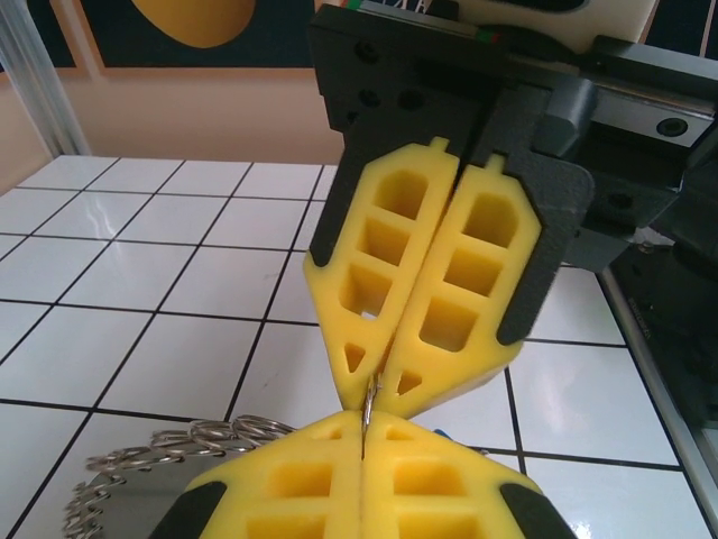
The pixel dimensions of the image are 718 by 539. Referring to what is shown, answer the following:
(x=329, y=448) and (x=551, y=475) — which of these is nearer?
(x=329, y=448)

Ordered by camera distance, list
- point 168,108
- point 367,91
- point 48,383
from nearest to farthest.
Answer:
point 367,91 → point 48,383 → point 168,108

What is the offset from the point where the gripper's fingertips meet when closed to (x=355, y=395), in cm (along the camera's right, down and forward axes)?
(-0.2, -0.7, 0.4)

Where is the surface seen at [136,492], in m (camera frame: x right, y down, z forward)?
(-0.135, 0.135, 0.268)

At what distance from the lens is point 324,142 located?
0.650 m

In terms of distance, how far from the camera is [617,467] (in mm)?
278

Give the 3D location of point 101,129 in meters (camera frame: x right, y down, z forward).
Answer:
(-0.395, -0.220, 0.681)

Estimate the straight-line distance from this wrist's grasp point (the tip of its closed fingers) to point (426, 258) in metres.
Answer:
0.040

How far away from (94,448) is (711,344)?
0.453 metres

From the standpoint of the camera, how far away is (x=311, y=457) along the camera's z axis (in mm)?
72

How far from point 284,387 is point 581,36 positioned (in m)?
0.289

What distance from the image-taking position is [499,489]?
0.205 feet

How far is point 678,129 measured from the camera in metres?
0.103

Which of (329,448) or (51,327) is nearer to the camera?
(329,448)

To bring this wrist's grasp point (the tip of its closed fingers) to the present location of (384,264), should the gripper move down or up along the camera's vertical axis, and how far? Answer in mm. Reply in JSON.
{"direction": "up", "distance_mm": 36}

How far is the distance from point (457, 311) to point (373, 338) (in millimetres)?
19

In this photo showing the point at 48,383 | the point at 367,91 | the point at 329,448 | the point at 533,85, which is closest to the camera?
the point at 329,448

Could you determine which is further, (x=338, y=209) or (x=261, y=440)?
(x=261, y=440)

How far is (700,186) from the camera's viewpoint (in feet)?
0.942

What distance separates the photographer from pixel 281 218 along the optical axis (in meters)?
0.508

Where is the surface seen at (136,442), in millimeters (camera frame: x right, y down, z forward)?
(-149, 116, 298)

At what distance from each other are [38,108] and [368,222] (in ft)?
2.453

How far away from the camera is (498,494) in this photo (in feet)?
0.201

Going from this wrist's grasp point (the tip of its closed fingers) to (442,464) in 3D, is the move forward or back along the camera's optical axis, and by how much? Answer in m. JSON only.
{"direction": "back", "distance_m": 0.023}

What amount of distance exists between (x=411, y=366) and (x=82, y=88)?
74.4 centimetres

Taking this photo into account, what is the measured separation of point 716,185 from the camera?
281 millimetres
